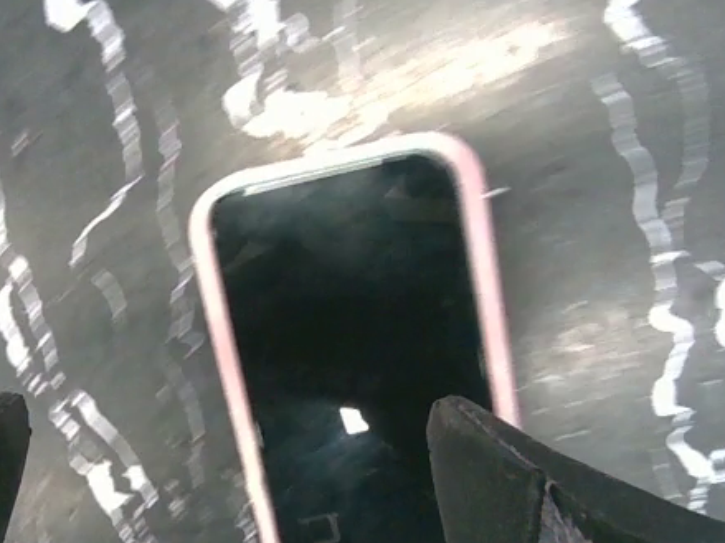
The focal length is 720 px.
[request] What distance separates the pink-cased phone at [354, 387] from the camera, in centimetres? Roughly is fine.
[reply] It's 20 centimetres away.
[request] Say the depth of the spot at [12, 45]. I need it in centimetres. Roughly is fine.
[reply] About 20 centimetres from the camera.
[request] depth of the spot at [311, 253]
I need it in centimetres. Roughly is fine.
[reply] Close to 19 centimetres.
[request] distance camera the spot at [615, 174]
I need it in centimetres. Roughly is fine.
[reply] About 19 centimetres.
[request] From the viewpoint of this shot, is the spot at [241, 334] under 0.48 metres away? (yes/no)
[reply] Yes
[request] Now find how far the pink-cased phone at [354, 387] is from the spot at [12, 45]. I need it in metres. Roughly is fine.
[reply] I get 0.14 metres.
